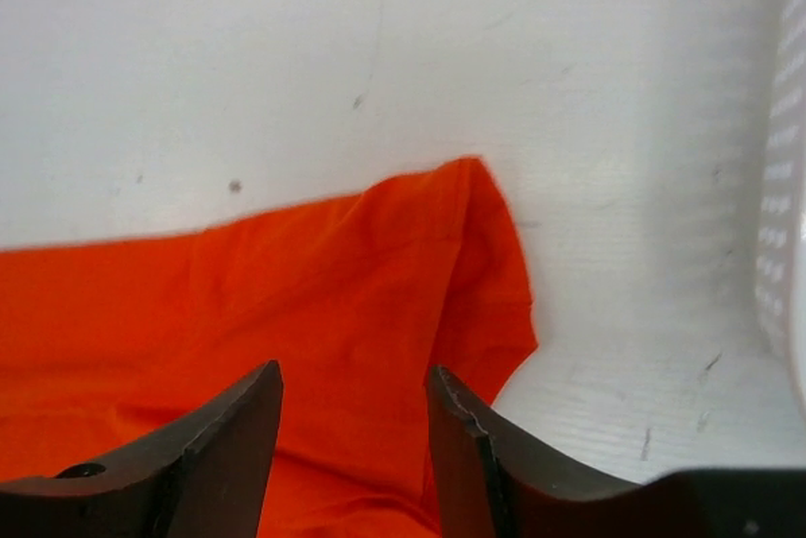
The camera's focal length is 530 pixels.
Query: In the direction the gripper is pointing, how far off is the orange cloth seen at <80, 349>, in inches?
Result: 3.6 inches
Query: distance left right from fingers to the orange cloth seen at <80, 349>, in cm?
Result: Left 16.2 centimeters
